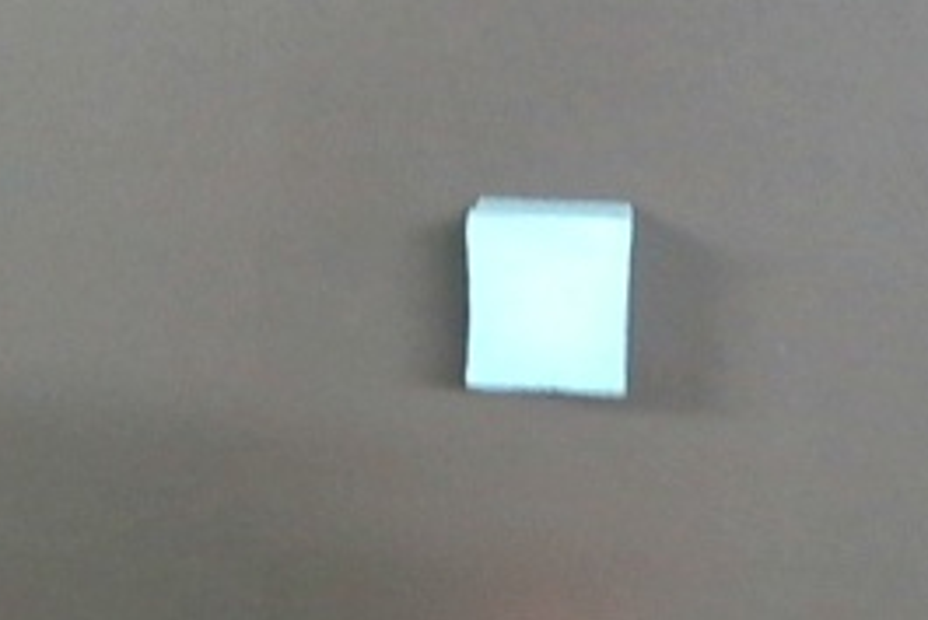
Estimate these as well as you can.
Tell me how wide the light blue block located at <544, 264> is. Reply in plain English.
It's about 58 millimeters across.

Give me the range from the camera to the light blue block located at <544, 264>. Reply in plain English.
493 millimeters from the camera.

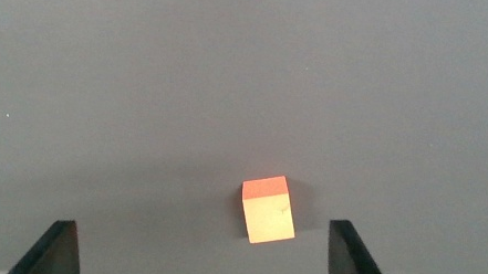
Tell me how wide the orange block located at <266, 196> is. Reply in plain English.
It's about 61 millimeters across.

Give me the range from the camera to the orange block located at <266, 196>. Reply in plain English.
578 millimeters from the camera.

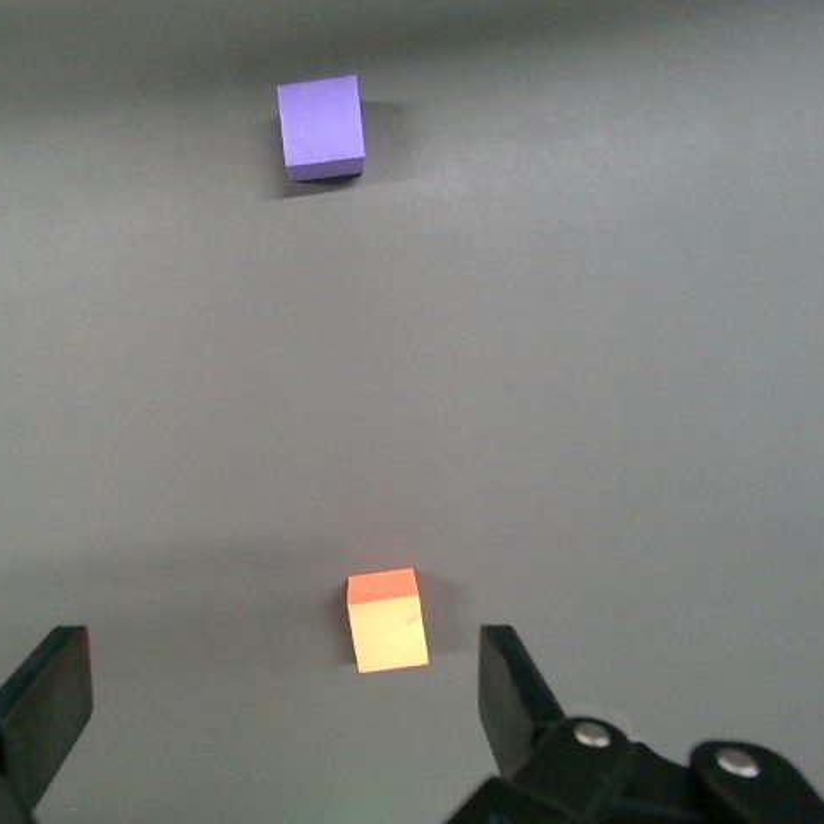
Tell me how wide the purple block located at <320, 110> is. Reply in plain English.
It's about 63 millimeters across.

Give me the range from the camera to the purple block located at <320, 110>. Reply in plain English.
514 millimeters from the camera.

